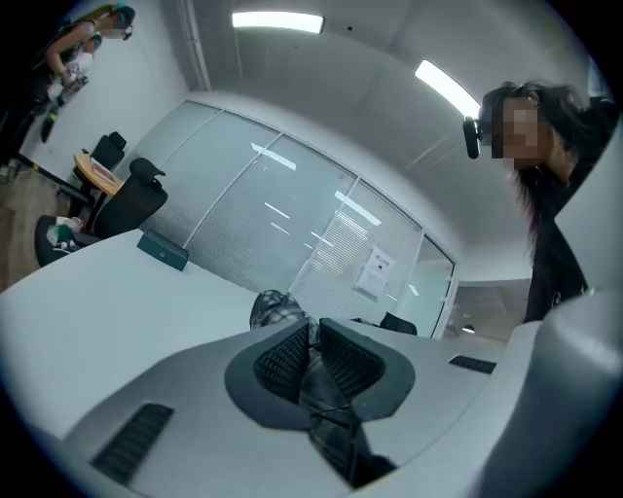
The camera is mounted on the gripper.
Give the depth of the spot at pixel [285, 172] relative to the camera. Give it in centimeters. Approx. 138 centimetres.
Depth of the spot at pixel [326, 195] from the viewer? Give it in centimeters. Approx. 144 centimetres.
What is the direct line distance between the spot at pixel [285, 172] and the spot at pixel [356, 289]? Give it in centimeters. Approx. 136 centimetres.
